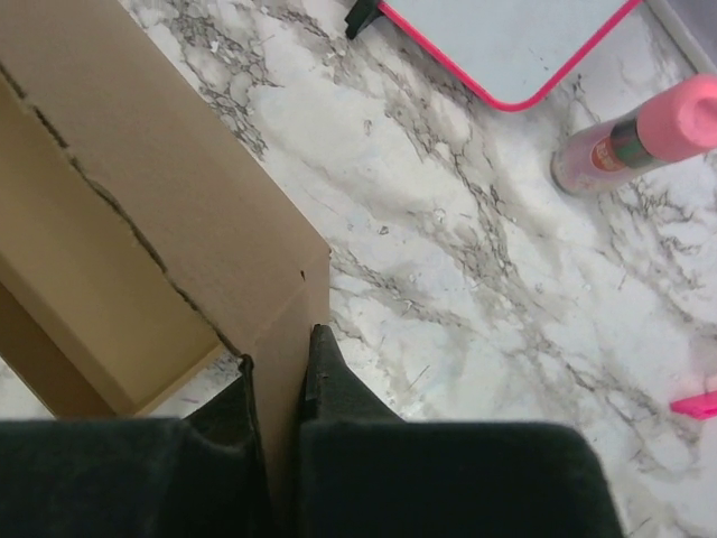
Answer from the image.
[INFO] the spot at pixel x=21, y=409/the spot at pixel x=639, y=298 closer to camera: the spot at pixel x=21, y=409
[INFO] the spot at pixel x=618, y=221 distance from viewpoint: 40.1cm
[INFO] range to the spot at pixel x=624, y=407: 39.2cm
[INFO] depth of the spot at pixel x=315, y=156: 36.0cm
[INFO] the spot at pixel x=315, y=156 → the spot at pixel x=21, y=409 length: 27.1cm
[INFO] depth of the spot at pixel x=701, y=223: 41.4cm
[INFO] the spot at pixel x=593, y=344 distance from viewpoint: 39.1cm
[INFO] point-to-point distance the spot at pixel x=618, y=221–the spot at pixel x=624, y=407: 14.7cm
